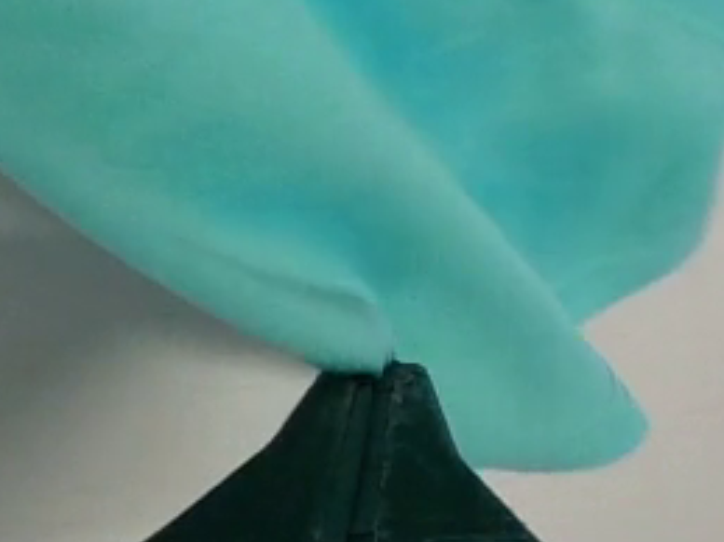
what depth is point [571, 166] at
roughly 19.9 centimetres
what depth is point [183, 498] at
roughly 21.0 centimetres
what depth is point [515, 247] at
roughly 20.3 centimetres
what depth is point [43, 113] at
roughly 14.3 centimetres
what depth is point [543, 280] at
roughly 21.2 centimetres
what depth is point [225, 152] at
roughly 15.4 centimetres
